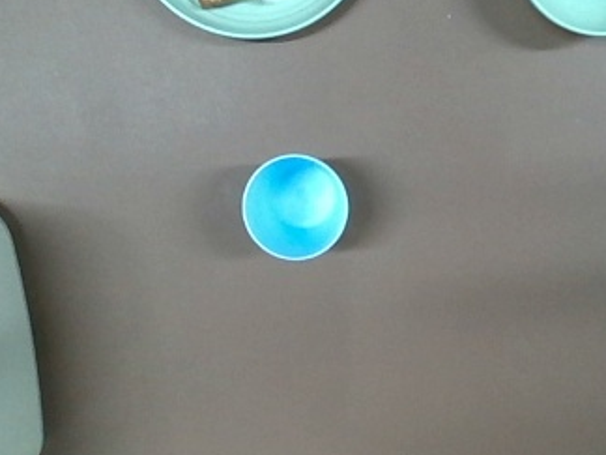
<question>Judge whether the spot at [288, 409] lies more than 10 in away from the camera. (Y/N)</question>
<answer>Y</answer>
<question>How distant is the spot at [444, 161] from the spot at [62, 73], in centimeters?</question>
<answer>32.3 cm</answer>
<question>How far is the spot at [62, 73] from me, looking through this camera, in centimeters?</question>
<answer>61.2 cm</answer>
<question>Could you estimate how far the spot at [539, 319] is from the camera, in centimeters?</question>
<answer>60.9 cm</answer>
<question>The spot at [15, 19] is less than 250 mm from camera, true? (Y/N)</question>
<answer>N</answer>
